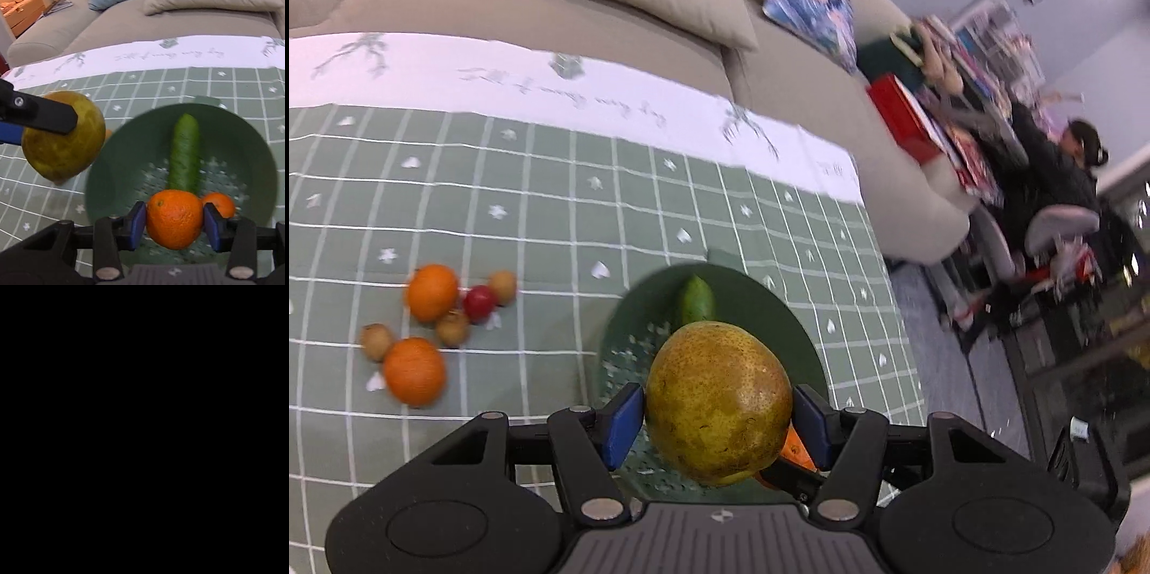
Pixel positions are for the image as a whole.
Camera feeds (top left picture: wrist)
distance the cucumber at (x=185, y=155) and the spot at (x=156, y=128)
Tell me briefly. -> Straight line: 57 mm.
Is the cucumber at (x=185, y=155) located more distant from the camera compared to the spot at (x=277, y=117)? -> No.
Tell me which of the spot at (x=79, y=4) and the spot at (x=156, y=128) sits nearer to the lens. Tell me briefly. -> The spot at (x=156, y=128) is closer.
Check whether the spot at (x=283, y=38) lies at a greater depth than the spot at (x=9, y=15). -> No.
In three-dimensional space, how far apart are the spot at (x=277, y=117) and the spot at (x=283, y=38)? Tell me briefly. -> Roughly 352 mm.
What depth does the camera see the spot at (x=133, y=123) at? Tell me briefly. -> Looks like 279 mm.
